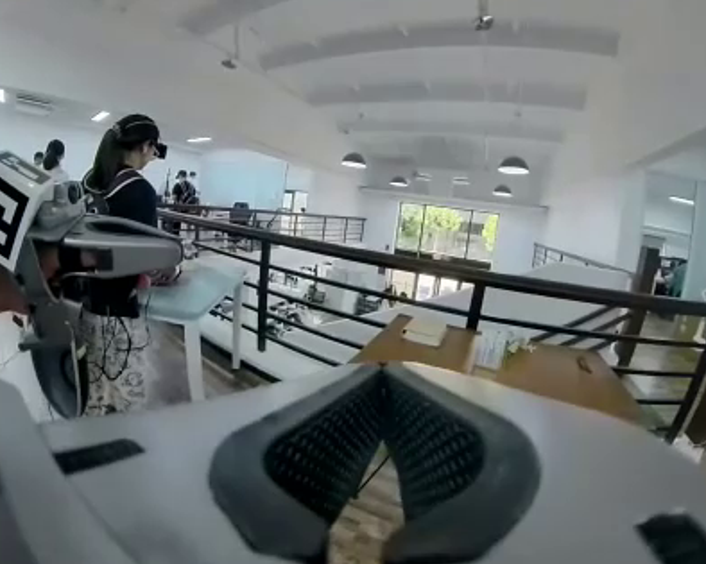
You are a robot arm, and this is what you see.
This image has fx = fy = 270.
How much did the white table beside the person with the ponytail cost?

I can't tell from the photo.

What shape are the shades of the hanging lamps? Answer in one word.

Dome

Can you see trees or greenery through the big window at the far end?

Yes, you can.

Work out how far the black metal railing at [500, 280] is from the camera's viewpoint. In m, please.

1.22m.

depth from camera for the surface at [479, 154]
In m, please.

5.78m.

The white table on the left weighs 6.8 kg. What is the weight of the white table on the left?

The white table on the left weighs 6.8 kg.

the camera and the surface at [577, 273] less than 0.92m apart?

No.

